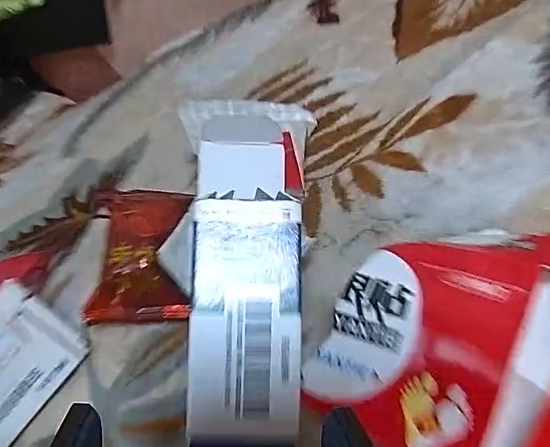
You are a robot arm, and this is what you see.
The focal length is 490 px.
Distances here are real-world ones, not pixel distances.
distance from pixel (377, 82) to pixel (533, 5): 0.131 m
deeper of pixel (348, 406) and pixel (377, 82): Pixel (377, 82)
pixel (533, 5) camera distance: 0.267 m
